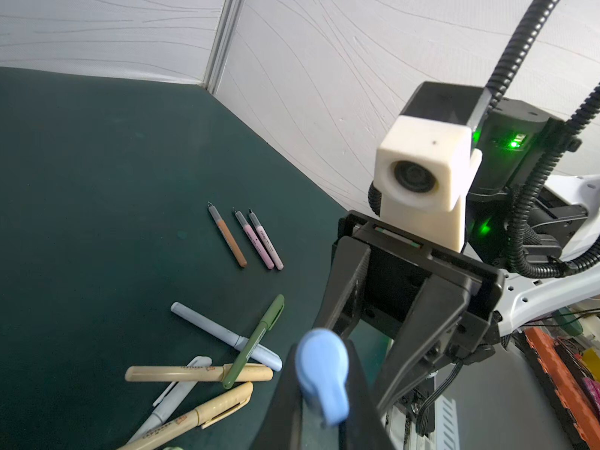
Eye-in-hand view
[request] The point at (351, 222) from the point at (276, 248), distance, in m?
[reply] Roughly 0.275 m.
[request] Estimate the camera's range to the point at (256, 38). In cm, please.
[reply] The depth is 66.2 cm.
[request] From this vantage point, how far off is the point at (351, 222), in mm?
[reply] Roughly 176 mm from the viewpoint.
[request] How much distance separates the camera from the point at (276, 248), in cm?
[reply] 43.8 cm or so.
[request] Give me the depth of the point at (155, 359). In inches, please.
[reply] That's 10.1 in.
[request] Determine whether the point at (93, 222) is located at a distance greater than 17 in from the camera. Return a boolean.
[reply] False
